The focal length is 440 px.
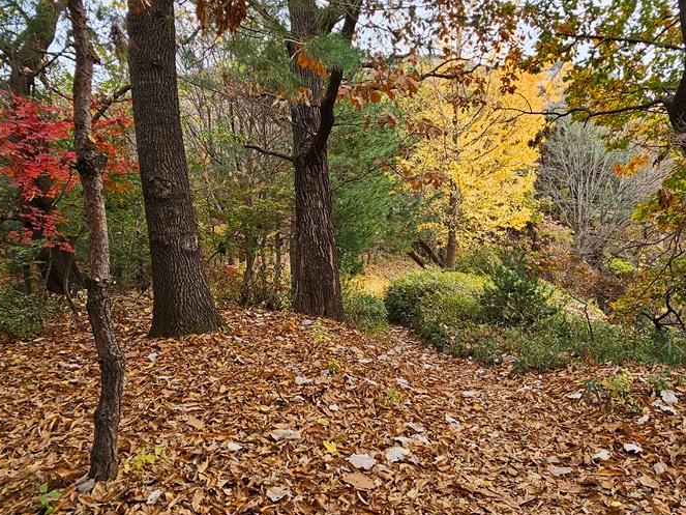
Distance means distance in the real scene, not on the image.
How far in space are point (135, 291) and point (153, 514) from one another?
5.42 metres

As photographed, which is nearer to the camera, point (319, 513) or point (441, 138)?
point (319, 513)

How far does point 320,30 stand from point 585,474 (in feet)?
12.2

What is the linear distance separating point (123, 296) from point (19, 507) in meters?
4.61

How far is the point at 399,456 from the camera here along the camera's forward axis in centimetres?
277

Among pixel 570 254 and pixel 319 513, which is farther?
pixel 570 254

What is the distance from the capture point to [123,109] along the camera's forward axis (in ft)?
22.9

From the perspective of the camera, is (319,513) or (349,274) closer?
(319,513)

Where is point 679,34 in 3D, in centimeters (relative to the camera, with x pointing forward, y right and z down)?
(486, 403, -265)

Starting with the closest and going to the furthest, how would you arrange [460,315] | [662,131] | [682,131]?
[682,131]
[662,131]
[460,315]

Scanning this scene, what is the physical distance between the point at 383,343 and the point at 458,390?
4.65 feet

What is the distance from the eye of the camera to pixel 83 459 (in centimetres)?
257

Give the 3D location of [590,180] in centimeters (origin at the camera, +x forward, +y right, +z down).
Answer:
(1455, 873, -267)

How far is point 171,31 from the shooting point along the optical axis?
4.29m

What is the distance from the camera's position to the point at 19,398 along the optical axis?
3363mm

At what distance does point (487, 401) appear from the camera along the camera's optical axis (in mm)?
4127

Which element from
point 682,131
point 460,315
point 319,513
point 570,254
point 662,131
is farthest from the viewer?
point 570,254

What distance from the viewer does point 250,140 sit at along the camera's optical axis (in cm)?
944

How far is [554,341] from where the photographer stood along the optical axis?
212 inches

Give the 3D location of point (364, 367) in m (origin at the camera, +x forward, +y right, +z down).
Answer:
(4.16, 0.24, 1.04)

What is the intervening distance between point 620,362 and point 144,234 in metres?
6.42

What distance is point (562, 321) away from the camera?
6291 mm

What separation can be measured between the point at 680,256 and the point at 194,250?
6.27m
